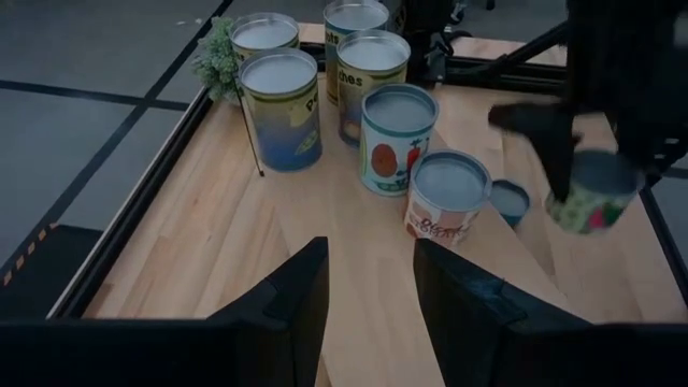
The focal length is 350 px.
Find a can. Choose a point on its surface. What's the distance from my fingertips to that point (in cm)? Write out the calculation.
Where the fingertips would meet: pixel (378, 258), depth ≈ 11.0 cm
Can: pixel (277, 73), depth ≈ 29.7 cm
Ahead = object depth - fingertip depth = 29.7 - 11.0 = 18.7 cm
Right of the fingertips ≈ -6.9 cm
Down from the fingertips ≈ -12.5 cm
Distance = √(ahead² + right² + down²) = √(18.7² + (-6.9)² + (-12.5)²) = 23.5 cm
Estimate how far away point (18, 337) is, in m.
0.034
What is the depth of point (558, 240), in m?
0.479
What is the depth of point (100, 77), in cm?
226.1
